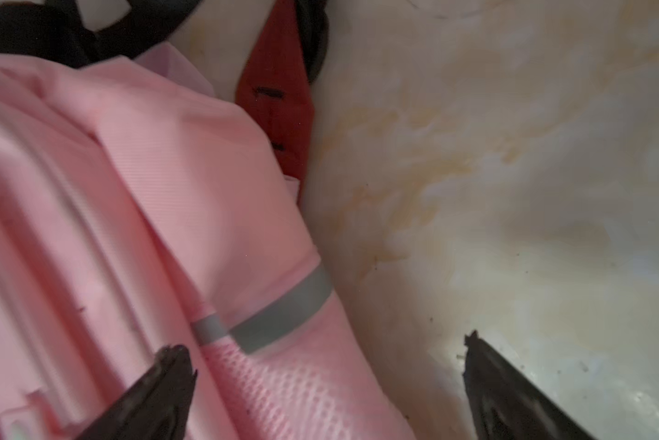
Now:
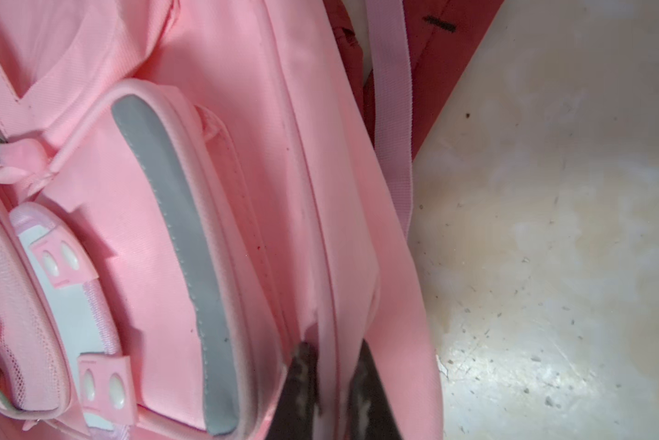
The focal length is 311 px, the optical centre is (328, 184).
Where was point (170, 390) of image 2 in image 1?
out of view
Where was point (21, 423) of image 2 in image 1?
out of view
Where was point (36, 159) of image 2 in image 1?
out of view
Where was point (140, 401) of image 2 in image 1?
out of view
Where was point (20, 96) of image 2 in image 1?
out of view
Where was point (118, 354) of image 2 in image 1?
out of view
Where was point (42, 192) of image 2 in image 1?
out of view
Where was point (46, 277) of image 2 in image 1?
out of view
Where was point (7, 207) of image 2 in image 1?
out of view
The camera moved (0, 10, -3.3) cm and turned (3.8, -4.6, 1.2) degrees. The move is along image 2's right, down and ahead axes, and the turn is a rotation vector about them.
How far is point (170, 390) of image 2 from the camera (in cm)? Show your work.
Same point in image 1: out of view, so can't triangulate
Depth by eye ≈ 12.5 cm
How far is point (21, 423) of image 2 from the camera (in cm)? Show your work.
Same point in image 1: out of view, so can't triangulate
Depth by eye ≈ 20.9 cm
